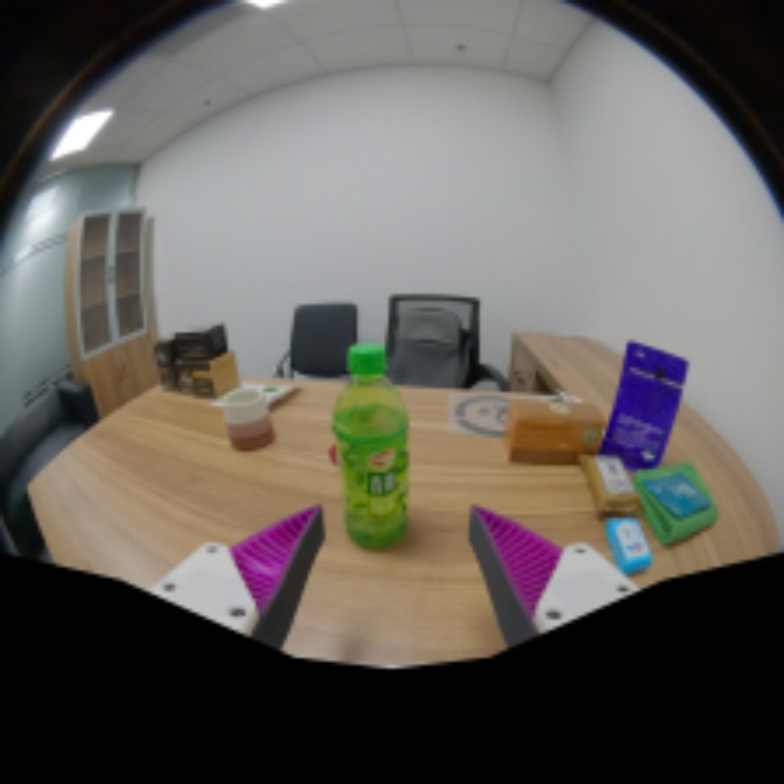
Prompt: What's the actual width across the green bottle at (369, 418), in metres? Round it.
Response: about 0.05 metres

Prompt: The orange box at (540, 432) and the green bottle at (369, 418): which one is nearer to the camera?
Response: the green bottle

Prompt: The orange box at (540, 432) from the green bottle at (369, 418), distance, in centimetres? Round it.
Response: about 28 centimetres

